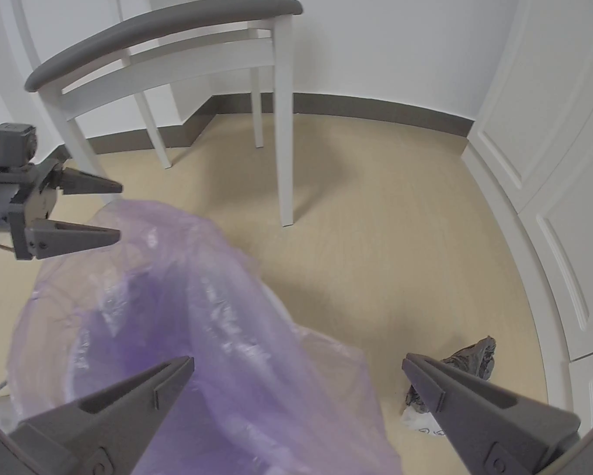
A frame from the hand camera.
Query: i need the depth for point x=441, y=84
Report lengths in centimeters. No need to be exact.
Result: 73
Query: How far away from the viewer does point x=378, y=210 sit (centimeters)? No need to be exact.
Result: 58
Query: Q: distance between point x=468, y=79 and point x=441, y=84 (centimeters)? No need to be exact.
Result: 13
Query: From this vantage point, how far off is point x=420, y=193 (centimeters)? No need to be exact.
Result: 63
